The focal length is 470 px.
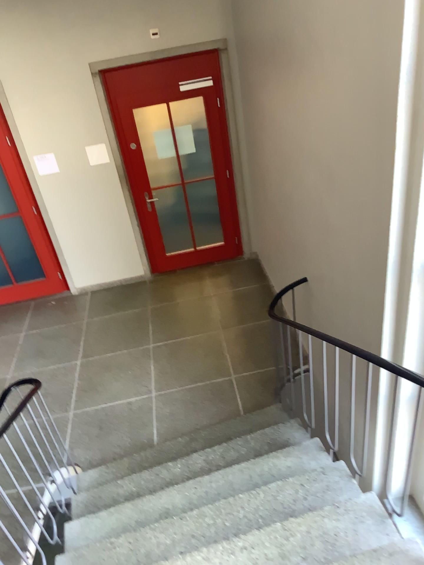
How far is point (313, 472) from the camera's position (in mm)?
2658

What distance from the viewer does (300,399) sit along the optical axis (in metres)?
3.51

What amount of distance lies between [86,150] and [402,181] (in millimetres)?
3778

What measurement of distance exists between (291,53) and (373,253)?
145 cm

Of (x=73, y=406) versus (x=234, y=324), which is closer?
(x=73, y=406)

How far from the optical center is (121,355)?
4.66 meters

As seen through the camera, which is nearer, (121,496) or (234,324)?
(121,496)

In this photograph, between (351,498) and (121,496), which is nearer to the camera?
(351,498)

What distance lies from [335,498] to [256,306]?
8.89 feet

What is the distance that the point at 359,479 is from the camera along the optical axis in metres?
2.49

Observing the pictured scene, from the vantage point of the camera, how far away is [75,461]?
3.58m

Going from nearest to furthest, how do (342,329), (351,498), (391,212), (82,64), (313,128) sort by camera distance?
(391,212) → (351,498) → (313,128) → (342,329) → (82,64)

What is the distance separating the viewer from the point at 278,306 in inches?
176

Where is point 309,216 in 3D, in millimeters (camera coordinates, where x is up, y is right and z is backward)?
(452, 674, -3279)

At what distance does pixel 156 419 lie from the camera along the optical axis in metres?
3.90

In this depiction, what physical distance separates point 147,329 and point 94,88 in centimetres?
249

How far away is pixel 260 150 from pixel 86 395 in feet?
9.13

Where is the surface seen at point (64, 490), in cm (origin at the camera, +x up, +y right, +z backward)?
(-114, -81, -256)

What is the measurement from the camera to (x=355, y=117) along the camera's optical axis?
217cm

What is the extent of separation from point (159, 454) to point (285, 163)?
238 centimetres

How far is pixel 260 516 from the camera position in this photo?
2432mm

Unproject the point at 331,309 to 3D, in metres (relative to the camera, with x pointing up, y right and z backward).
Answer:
(-0.19, 0.80, -3.16)

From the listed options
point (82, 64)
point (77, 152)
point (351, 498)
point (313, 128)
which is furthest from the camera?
point (77, 152)
